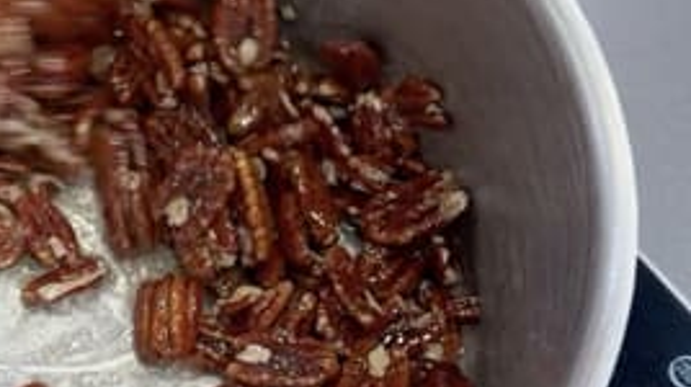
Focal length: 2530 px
Input: More than 100 cm between the camera and the pecan half at (125, 181)? Reply YES or NO.
Output: NO.
Input: For this image, determine the depth of the spot at pixel (119, 205). Answer in cm. Roughly is fine.
Output: 58 cm.
Input: please estimate depth for the spot at pixel (424, 32)
Answer in cm. Roughly is fine.
Output: 56 cm.
